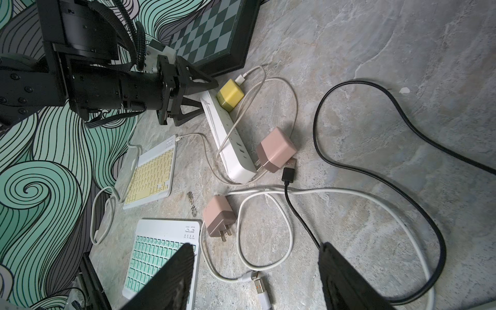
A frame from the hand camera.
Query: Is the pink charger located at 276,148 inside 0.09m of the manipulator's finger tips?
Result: no
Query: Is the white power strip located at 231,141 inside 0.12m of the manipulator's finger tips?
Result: no
